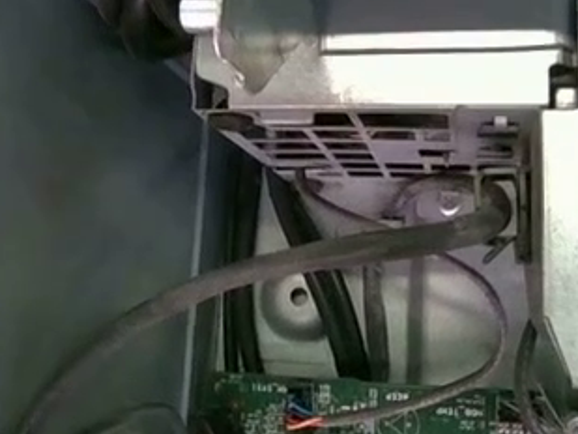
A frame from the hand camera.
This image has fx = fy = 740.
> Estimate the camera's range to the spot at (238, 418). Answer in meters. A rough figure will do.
0.22
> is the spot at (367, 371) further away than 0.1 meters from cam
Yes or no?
Yes.
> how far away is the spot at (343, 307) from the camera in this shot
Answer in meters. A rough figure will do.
0.22
